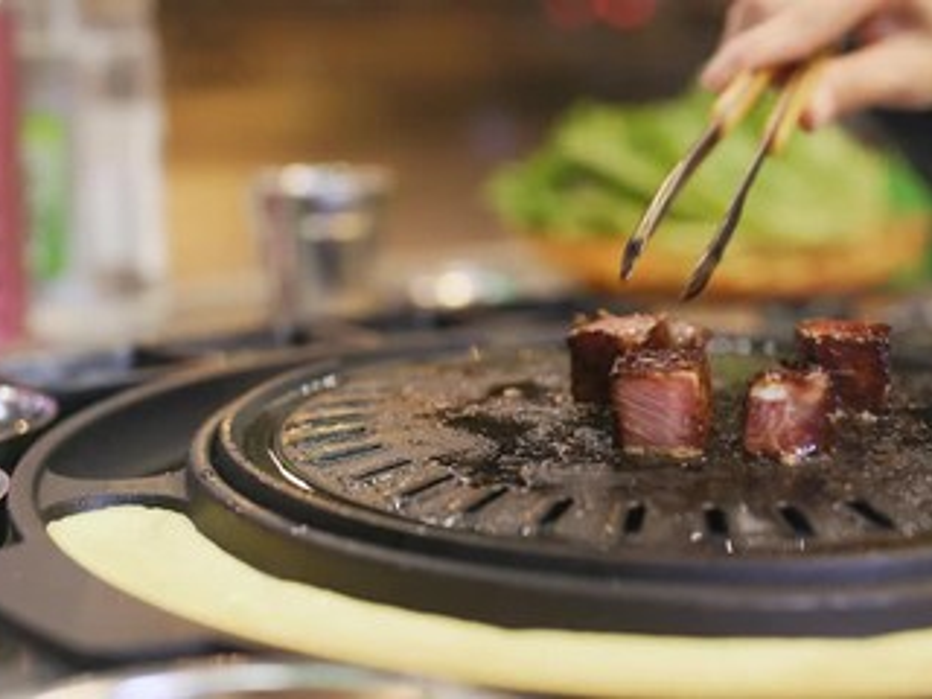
**Question:** The grilled meat piece at (615, 345), length end to end in cm? No need to be exact.
**Answer:** It measures roughly 5 centimeters.

**Question:** need width of the metal container at (318, 237)
(Unit: cm) No need to be exact.
**Answer:** Just about 8 centimeters.

**Question:** 7 centimeters wide hole, the grilled meat piece at (615, 345) pass or not
True or false?
**Answer:** true

**Question:** What depth does the camera see the metal container at (318, 237) at in cm? No need to be exact.
**Answer:** The depth is 144 centimeters.

**Question:** Depth comparison between the metal tongs and the grill grate at (732, 493): which is farther?
**Answer:** My answer is the metal tongs.

